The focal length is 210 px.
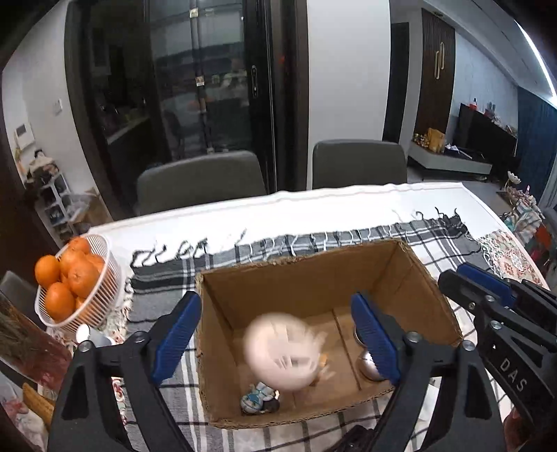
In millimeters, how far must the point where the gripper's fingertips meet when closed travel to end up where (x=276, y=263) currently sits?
81

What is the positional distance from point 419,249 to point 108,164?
6.201 ft

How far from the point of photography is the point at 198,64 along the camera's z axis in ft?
3.000

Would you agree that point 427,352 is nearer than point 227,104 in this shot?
Yes

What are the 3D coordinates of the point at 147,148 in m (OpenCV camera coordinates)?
(-1.396, -0.959, 1.880)

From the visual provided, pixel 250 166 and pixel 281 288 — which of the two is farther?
pixel 250 166

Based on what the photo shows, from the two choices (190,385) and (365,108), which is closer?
(190,385)

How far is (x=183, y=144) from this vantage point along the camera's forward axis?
1.270m

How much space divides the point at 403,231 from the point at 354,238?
0.138 m

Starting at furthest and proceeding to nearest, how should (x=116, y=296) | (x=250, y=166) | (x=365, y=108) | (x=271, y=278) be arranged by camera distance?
1. (x=365, y=108)
2. (x=250, y=166)
3. (x=116, y=296)
4. (x=271, y=278)

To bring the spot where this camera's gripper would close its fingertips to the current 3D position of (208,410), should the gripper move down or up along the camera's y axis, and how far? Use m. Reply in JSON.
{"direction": "down", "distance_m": 0.087}

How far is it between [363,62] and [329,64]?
0.248m

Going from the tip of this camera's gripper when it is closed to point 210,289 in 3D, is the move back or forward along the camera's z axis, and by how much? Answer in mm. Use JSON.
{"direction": "forward", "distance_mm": 84}

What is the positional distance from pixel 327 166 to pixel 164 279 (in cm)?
52.8

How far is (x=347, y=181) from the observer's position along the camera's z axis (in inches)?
24.64

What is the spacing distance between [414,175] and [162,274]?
2717 millimetres

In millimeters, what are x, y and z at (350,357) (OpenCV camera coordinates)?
(105, 171, 256)

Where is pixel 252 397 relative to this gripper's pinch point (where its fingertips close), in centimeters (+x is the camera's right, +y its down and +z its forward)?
(-2.7, 15.7, 7.1)

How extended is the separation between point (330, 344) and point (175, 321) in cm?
25.7

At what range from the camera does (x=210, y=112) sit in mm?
1162

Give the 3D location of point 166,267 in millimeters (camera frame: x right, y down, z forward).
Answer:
(-226, 63, 398)

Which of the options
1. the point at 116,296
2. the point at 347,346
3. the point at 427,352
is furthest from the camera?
the point at 116,296

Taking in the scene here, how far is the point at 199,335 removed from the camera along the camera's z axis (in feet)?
0.499

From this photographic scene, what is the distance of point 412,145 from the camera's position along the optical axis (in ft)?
7.008

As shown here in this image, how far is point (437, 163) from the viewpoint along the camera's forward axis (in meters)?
1.914

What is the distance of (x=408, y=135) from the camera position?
218.8 centimetres

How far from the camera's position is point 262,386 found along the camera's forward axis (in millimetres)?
212
